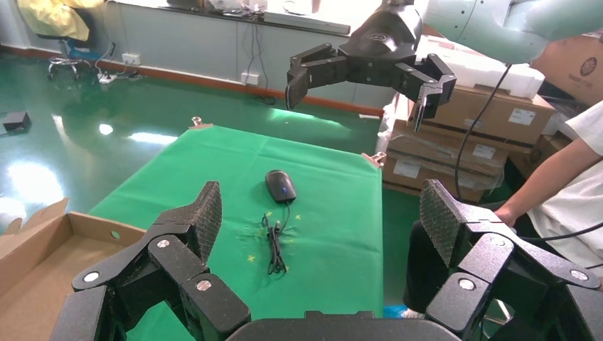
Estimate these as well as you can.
Query: how far is the point at column 441, row 126 from the small black rounded mouse @ column 280, row 186 in real life
Result: 4.4 feet
Query: how far is the point at column 109, row 26 from the point at column 487, row 181 in real life
Result: 12.6 feet
Query: how far is the point at column 133, row 128 from the point at column 424, row 170 in real life
Result: 7.5 feet
Query: how far is the point at column 472, row 107 from the point at column 216, row 98 in real life
Result: 8.0 feet
Query: Can you tell how much farther the camera is from the point at column 472, row 107 than from the small black rounded mouse @ column 280, row 186?
Result: 3.0 feet
